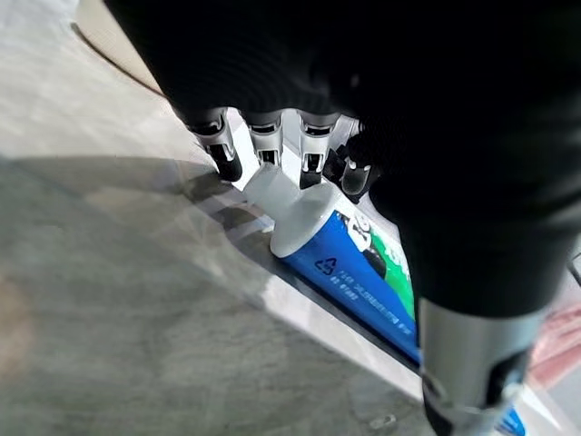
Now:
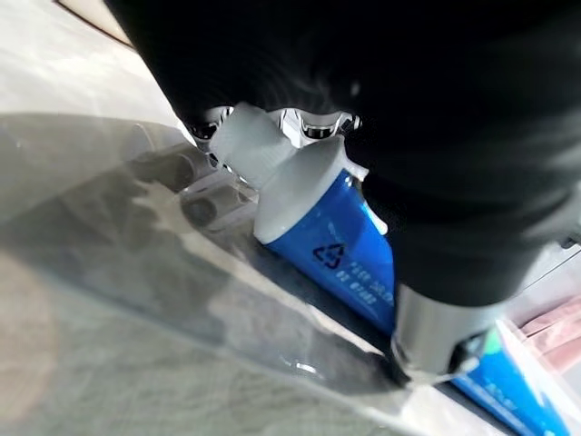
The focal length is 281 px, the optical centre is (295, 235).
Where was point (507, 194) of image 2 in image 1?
on the gripper
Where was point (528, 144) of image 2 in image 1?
on the gripper
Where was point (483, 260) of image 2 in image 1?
on the gripper
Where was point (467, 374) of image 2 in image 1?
hidden
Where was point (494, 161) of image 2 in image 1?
on the gripper
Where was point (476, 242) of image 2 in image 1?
on the gripper
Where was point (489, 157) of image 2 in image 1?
on the gripper
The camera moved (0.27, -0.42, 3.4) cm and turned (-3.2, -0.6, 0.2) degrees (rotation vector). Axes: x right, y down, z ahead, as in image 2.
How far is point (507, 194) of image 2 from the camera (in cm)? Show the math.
Match in image 1: it moves with the camera, so can't triangulate
Depth by eye ≈ 5.2 cm
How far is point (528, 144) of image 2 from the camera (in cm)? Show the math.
Match in image 1: it moves with the camera, so can't triangulate
Depth by eye ≈ 4.6 cm
